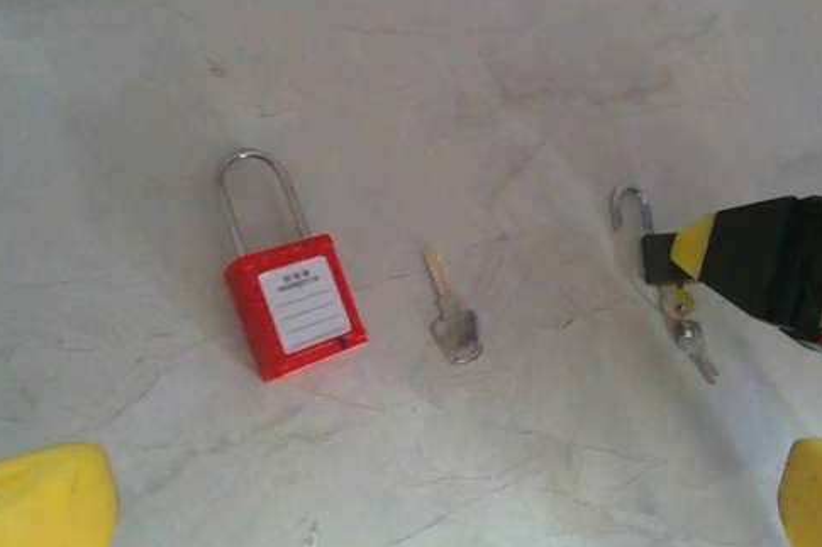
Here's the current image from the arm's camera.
1. If a gripper meant to grasp the rightmost of the loose key at (451, 310) or the red padlock at (295, 310) in the image slipped onto the other one, which did it end up grasping?
the red padlock
2. Sweeping the gripper from the image's right edge toward its left edge, which object does it meet first, the loose key at (451, 310) or the red padlock at (295, 310)?
the loose key
